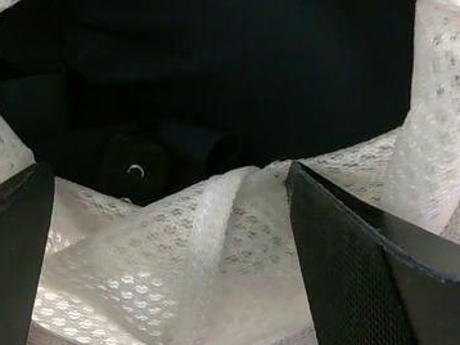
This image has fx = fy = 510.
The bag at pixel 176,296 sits 4 centimetres from the gripper's fingertips.
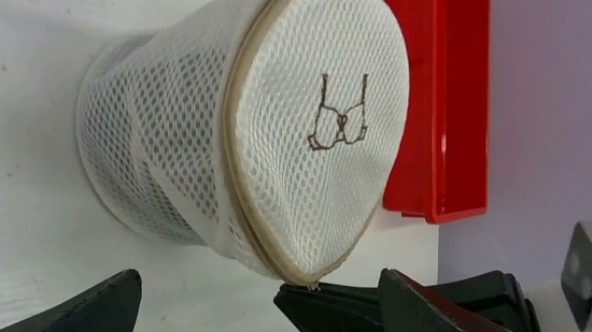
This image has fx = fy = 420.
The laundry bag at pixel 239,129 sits 6 centimetres from the gripper's fingertips.
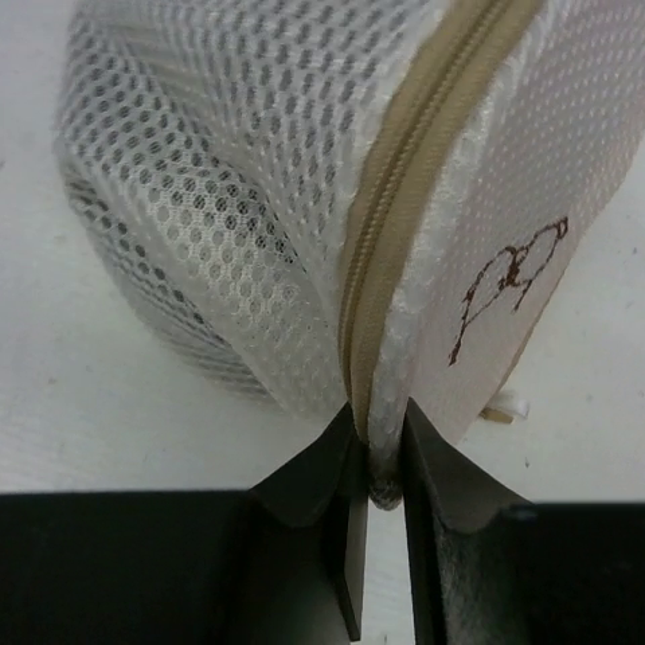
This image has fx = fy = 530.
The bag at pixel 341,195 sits 6 centimetres from the gripper's fingertips.
